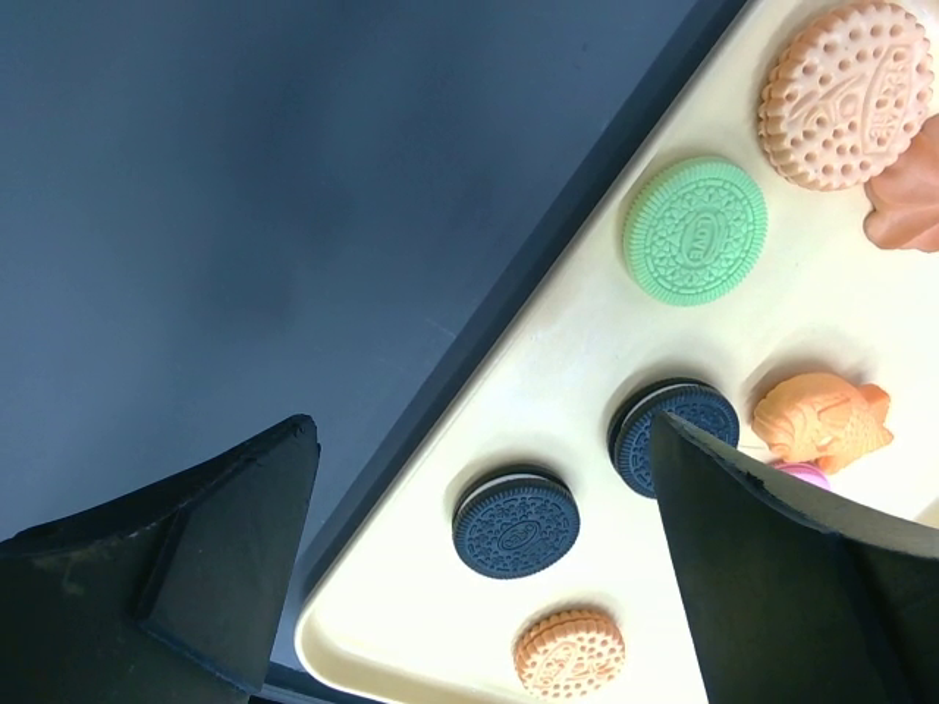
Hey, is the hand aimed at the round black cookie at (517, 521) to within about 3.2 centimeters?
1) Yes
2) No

2

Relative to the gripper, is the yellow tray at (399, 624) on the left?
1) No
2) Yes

2

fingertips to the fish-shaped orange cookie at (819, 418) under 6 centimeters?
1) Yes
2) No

2

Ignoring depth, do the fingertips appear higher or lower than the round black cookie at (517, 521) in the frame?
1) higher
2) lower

1

